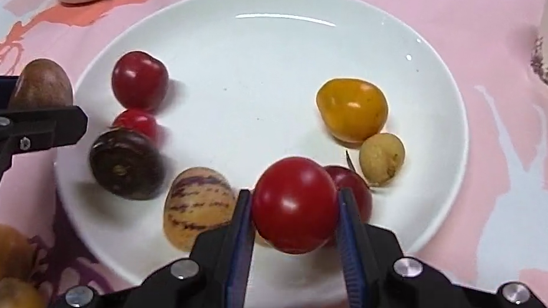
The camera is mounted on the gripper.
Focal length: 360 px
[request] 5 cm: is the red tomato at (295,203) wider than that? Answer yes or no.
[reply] no
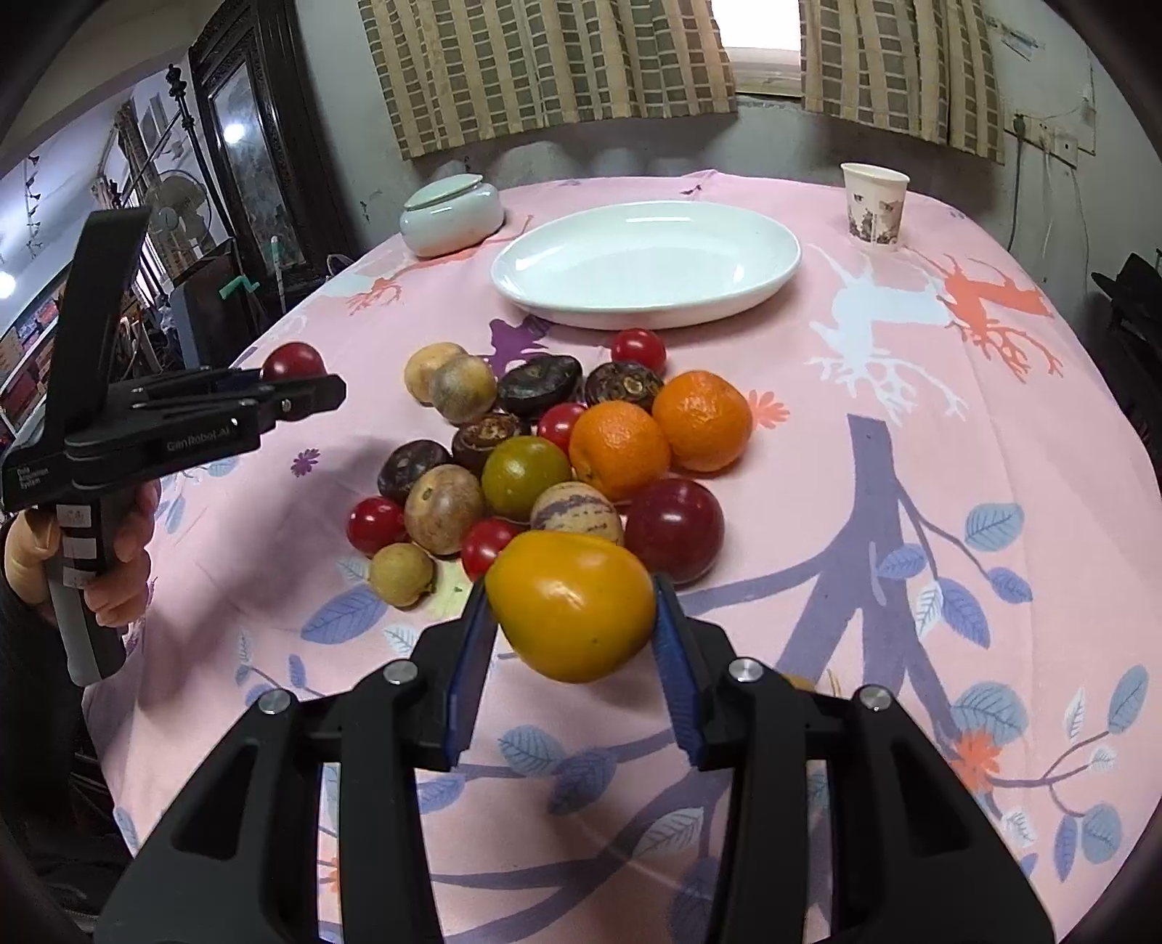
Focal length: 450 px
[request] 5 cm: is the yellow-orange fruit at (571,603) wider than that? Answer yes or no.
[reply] no
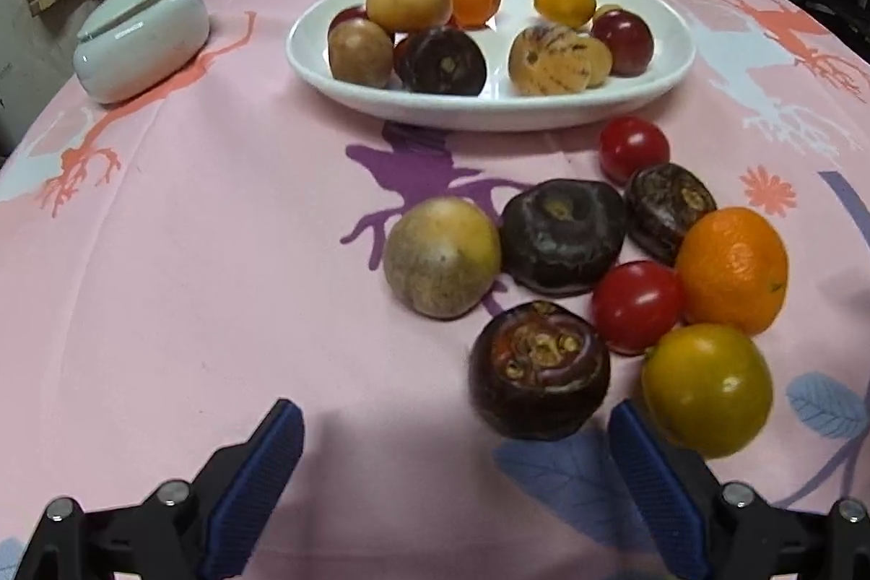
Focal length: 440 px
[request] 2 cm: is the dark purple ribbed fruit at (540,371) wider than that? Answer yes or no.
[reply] yes
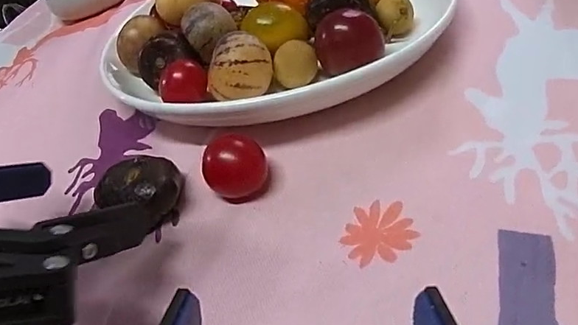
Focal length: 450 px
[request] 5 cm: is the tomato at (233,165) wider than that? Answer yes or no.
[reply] no
